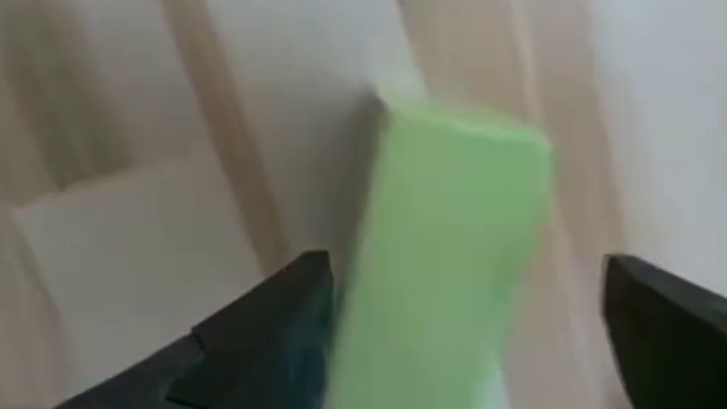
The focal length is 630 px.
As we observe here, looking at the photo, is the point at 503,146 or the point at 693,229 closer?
the point at 503,146

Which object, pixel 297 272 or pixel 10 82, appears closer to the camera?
pixel 297 272

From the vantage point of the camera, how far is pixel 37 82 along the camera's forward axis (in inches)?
4.89

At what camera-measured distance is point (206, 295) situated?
13.8cm

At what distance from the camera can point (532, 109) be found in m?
0.127

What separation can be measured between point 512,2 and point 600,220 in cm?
5.1

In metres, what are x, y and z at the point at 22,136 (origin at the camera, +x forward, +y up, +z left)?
(0.128, 0.014, 0.067)

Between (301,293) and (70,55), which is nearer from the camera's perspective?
(301,293)

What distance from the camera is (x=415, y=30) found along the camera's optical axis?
0.399ft

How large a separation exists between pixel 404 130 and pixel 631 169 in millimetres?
58

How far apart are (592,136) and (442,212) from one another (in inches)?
1.72

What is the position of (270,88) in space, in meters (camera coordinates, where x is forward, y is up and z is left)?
(0.125, 0.023, 0.018)

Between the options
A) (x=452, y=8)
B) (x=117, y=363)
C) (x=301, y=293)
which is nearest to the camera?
(x=301, y=293)

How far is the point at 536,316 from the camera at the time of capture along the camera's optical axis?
0.463ft

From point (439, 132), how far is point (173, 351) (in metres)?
0.054

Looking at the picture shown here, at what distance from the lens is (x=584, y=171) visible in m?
0.131

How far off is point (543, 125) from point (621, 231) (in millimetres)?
31

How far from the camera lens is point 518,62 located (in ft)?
0.406

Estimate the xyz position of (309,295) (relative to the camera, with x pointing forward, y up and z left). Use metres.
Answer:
(0.089, -0.013, 0.007)

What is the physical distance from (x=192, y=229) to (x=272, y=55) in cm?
4.0

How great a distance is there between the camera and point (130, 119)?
0.127 meters

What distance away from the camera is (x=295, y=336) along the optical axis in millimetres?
84

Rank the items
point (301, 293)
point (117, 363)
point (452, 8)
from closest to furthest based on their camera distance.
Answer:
point (301, 293)
point (452, 8)
point (117, 363)
